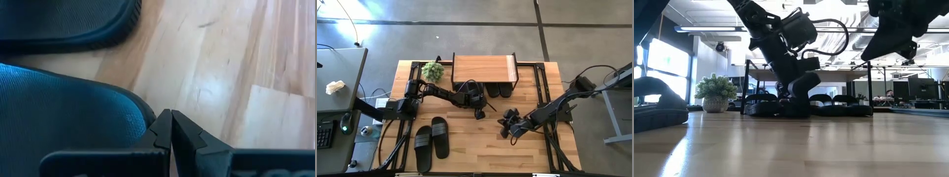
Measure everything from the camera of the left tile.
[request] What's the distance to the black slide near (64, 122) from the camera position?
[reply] around 13.1cm
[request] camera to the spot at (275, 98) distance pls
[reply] around 12.3cm
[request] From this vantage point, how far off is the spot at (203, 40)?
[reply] around 14.4cm
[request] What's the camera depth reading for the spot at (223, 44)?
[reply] around 14.1cm
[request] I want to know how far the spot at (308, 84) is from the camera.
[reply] around 12.3cm
